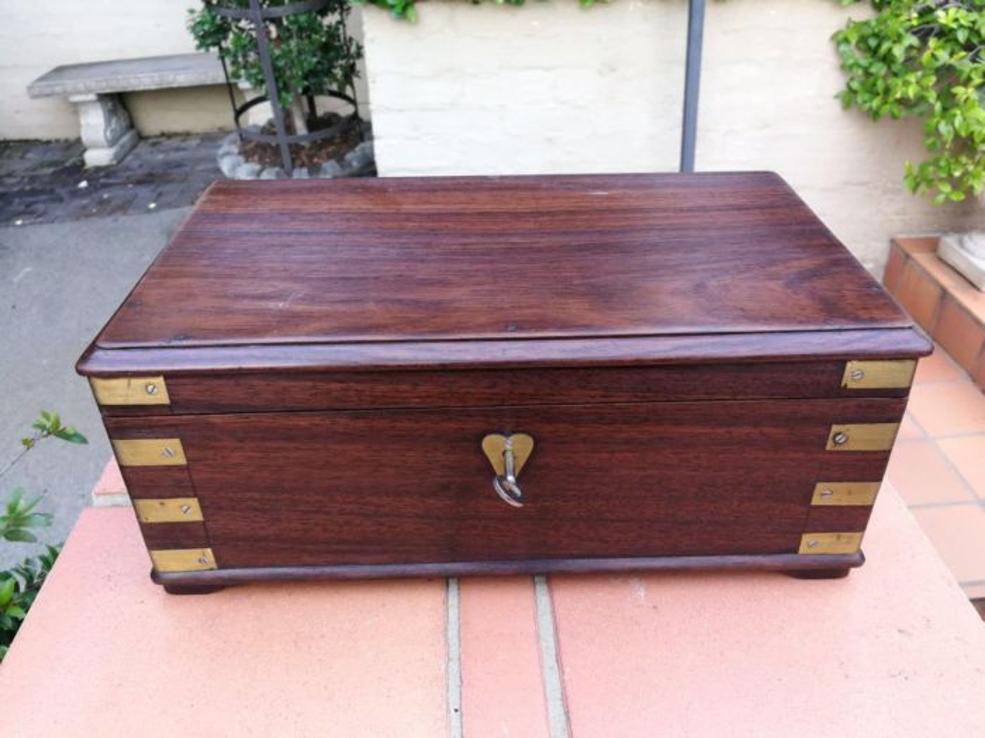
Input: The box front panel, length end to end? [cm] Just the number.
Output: 42
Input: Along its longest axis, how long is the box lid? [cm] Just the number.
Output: 42
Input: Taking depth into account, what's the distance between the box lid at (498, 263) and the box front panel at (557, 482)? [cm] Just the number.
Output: 13
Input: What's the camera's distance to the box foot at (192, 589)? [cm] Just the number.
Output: 71
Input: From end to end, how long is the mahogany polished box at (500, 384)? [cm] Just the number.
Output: 47
